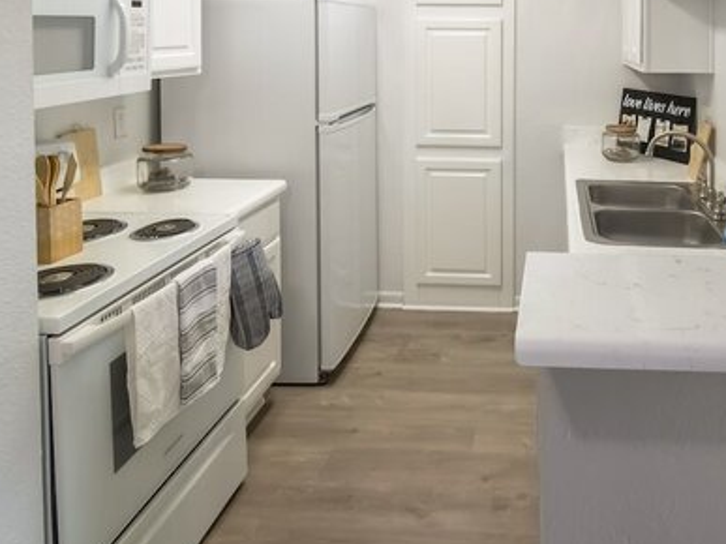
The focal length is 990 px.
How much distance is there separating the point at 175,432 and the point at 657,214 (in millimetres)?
1759

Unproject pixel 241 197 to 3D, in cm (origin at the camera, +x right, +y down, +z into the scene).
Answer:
(-43, -26, 350)

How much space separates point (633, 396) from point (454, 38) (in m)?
4.02

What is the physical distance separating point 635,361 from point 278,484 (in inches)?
86.5

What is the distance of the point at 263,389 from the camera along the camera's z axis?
3764 millimetres

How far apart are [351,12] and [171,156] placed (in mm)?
1286

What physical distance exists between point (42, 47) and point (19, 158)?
53 cm

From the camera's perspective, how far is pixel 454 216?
5326 mm

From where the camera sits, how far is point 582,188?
360 cm

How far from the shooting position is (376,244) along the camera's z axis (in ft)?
17.4

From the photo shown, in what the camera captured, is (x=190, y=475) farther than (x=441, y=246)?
No

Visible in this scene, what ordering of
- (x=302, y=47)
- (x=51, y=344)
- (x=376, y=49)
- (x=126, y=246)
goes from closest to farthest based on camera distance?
(x=51, y=344)
(x=126, y=246)
(x=302, y=47)
(x=376, y=49)

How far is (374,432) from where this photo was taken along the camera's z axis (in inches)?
146

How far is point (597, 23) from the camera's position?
5066mm

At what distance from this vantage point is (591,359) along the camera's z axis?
124 cm

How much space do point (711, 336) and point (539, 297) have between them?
0.28m

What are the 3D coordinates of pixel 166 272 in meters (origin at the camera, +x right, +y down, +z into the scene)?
(-0.49, 0.00, 2.51)

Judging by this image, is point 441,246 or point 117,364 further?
point 441,246

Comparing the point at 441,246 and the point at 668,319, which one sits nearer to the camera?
the point at 668,319

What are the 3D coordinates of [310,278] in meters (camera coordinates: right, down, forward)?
(-0.22, 0.03, 4.14)

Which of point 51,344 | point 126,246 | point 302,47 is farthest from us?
point 302,47

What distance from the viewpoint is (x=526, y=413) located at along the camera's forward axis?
3857 millimetres

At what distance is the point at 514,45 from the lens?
5.14m
